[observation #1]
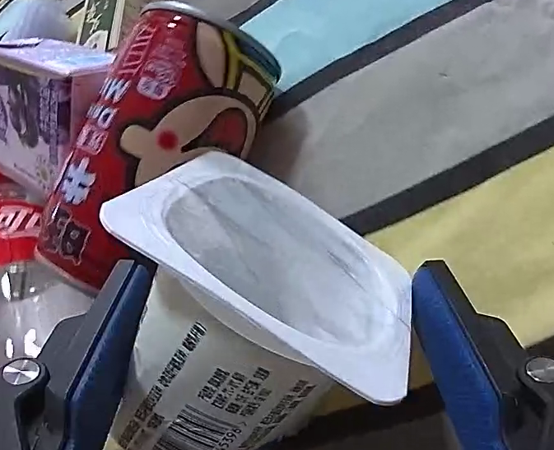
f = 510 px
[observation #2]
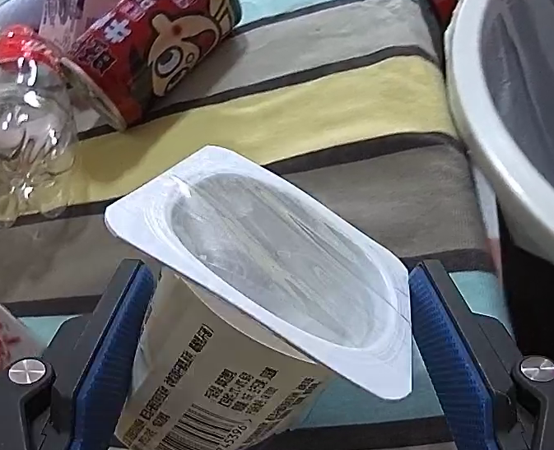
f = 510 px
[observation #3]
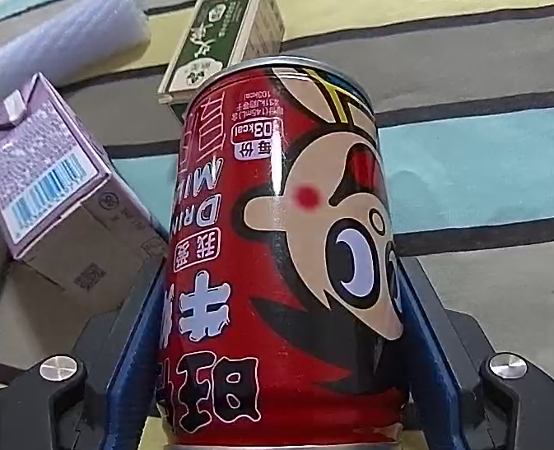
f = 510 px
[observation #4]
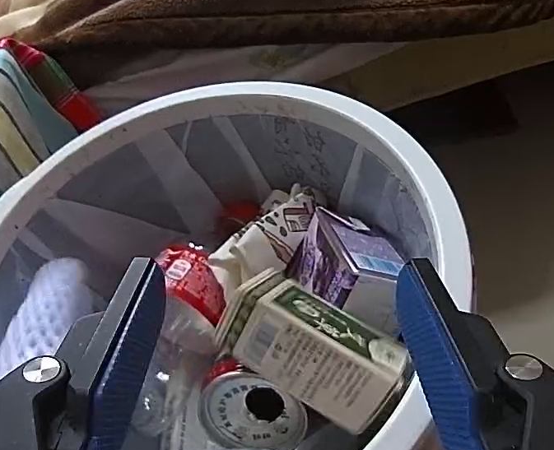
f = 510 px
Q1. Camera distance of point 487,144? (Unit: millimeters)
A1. 853

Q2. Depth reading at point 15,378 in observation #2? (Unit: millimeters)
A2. 75

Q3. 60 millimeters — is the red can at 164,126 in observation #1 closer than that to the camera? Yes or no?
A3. No

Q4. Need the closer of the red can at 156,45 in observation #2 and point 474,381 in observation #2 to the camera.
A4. point 474,381 in observation #2

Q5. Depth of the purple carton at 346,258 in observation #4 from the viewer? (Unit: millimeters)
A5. 212

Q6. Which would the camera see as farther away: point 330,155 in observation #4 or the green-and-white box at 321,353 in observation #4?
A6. point 330,155 in observation #4

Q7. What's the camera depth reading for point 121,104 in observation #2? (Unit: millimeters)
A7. 213

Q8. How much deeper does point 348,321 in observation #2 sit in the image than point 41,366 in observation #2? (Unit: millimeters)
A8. 24

